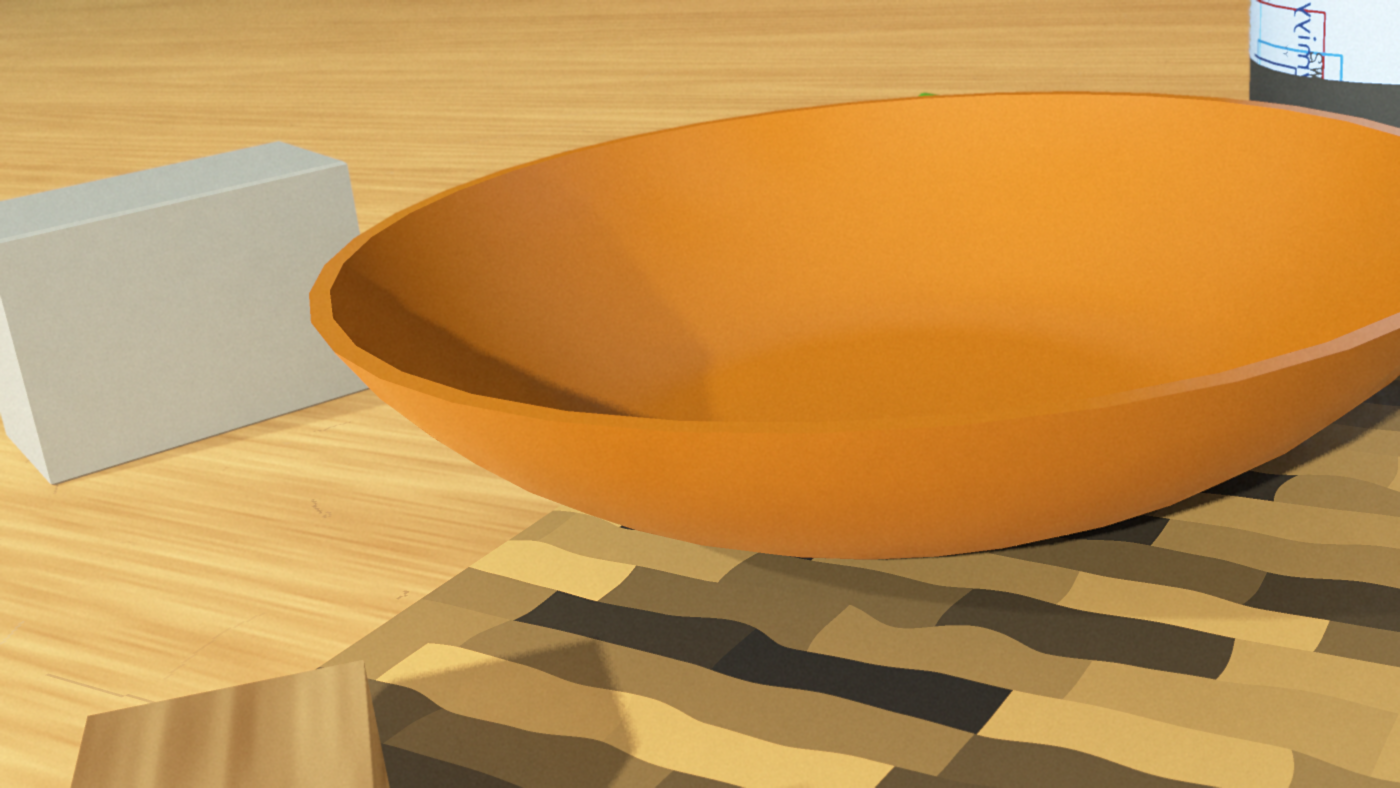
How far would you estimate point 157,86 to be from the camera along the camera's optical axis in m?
0.706

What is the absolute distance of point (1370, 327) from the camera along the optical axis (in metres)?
0.179

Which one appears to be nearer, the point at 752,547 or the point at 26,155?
the point at 752,547

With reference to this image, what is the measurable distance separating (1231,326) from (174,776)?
0.605ft

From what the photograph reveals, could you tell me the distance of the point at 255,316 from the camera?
0.291 metres

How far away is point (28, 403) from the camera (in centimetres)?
27.3

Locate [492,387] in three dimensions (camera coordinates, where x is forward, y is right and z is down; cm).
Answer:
(25.8, -3.3, -0.1)

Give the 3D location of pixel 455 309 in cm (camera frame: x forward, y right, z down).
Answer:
(27.0, -4.0, -1.4)

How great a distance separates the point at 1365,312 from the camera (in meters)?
0.236

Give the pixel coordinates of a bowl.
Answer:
(892, 314)

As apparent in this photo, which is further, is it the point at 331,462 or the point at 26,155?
the point at 26,155

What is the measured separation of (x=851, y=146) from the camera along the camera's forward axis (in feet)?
1.053

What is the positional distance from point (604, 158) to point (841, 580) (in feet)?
0.402

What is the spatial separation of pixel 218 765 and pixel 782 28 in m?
0.568

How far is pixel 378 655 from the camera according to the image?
210 mm

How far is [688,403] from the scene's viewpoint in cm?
27.1

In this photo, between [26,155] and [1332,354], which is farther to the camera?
[26,155]

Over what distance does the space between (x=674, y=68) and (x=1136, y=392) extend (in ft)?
1.513
